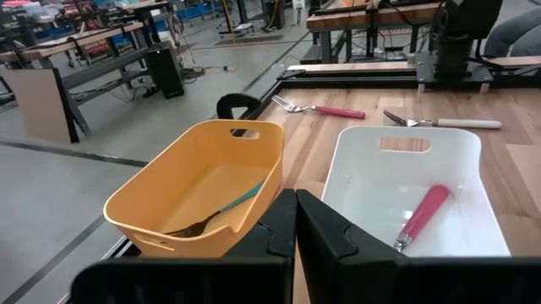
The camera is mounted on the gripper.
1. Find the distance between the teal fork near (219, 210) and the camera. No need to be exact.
Roughly 0.3 m from the viewpoint.
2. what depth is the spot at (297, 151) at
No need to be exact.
0.4 m from the camera.
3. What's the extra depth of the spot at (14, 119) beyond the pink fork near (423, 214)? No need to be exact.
Around 3.2 m, I think.
